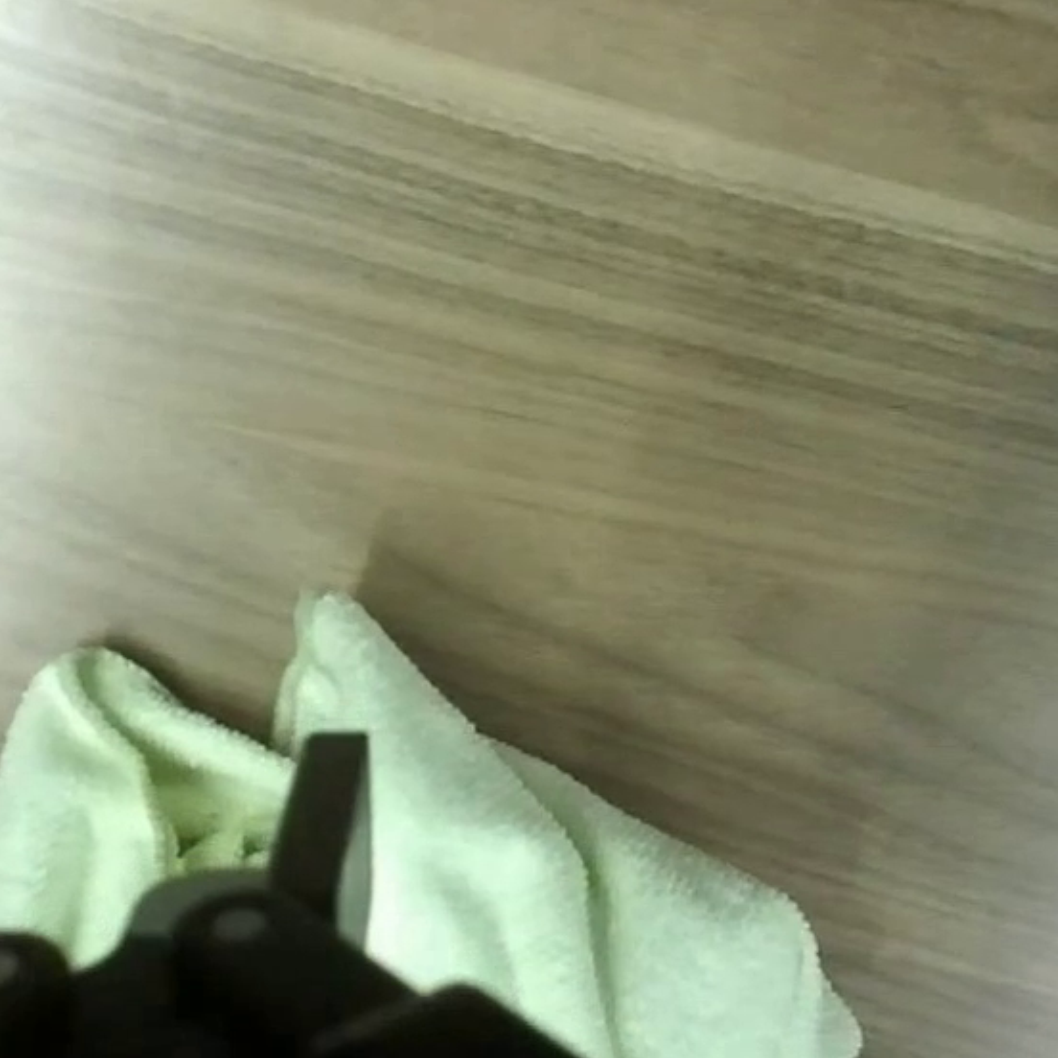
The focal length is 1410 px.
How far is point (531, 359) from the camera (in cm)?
31.7
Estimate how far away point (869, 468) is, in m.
0.326
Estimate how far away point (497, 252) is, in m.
0.313
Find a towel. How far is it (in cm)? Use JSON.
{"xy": [543, 901], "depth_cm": 26.9}
